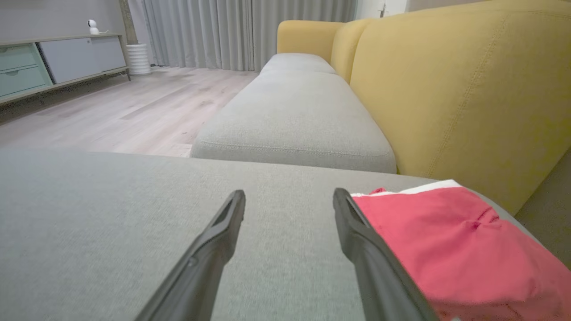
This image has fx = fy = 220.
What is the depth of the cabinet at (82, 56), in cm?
183.9
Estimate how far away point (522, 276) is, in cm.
14.8
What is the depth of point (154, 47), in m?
3.33
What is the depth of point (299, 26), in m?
2.38
